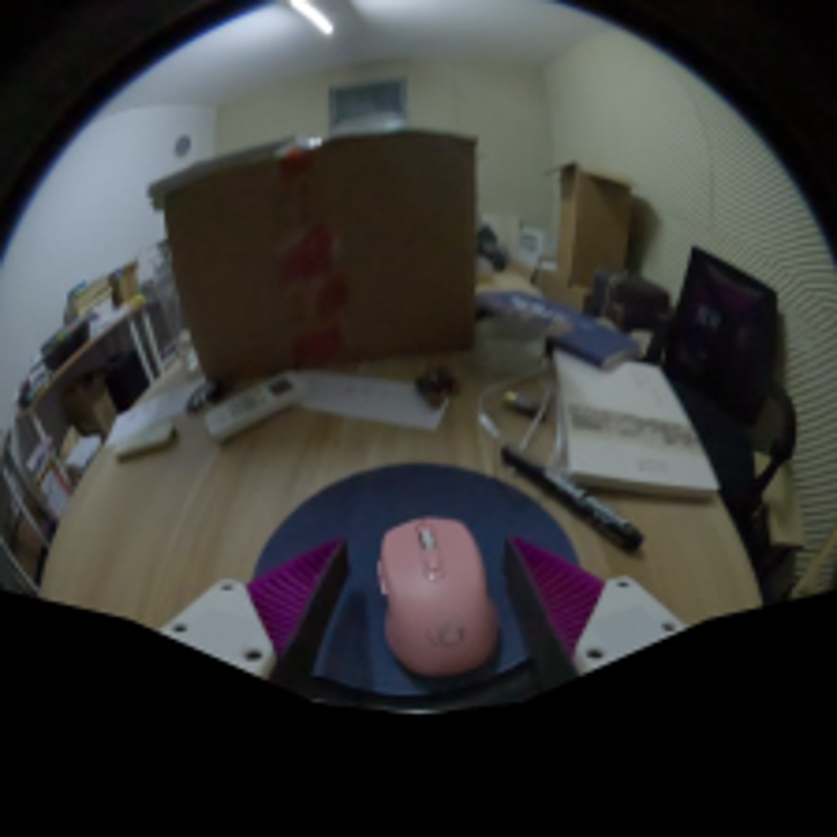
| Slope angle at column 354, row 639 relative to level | 1 degree |
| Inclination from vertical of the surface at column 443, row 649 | 56 degrees |
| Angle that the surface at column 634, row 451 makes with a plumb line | 90 degrees |
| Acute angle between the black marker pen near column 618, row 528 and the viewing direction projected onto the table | 38 degrees |
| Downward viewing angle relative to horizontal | 37 degrees |
